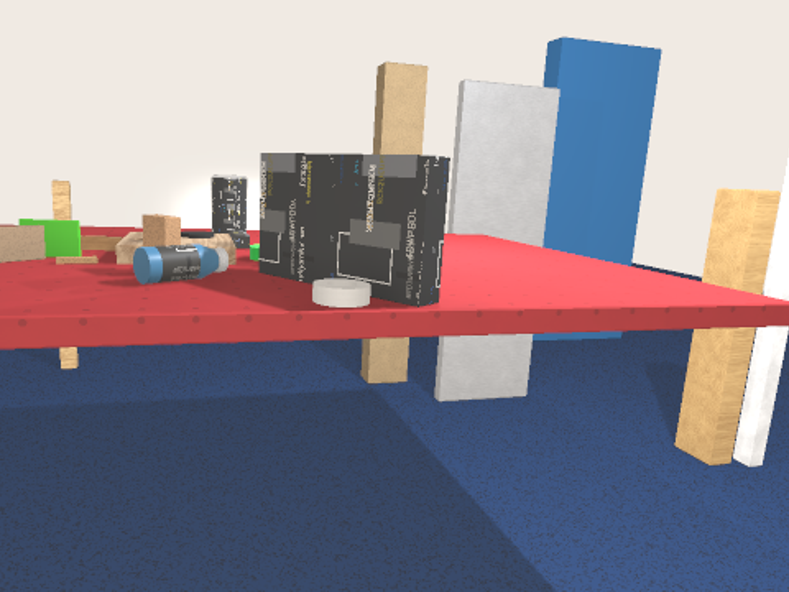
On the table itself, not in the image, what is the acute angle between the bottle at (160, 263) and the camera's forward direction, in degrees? 40 deg
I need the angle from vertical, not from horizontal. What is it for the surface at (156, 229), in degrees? 0 deg
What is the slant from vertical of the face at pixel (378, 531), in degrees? 90 deg
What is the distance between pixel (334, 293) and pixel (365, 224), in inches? 3.9 in
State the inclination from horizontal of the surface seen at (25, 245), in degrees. 90 deg
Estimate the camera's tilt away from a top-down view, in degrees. 79 deg
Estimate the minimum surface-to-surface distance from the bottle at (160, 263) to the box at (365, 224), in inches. 2.2 in
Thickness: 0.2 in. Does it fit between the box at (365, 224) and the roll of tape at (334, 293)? yes
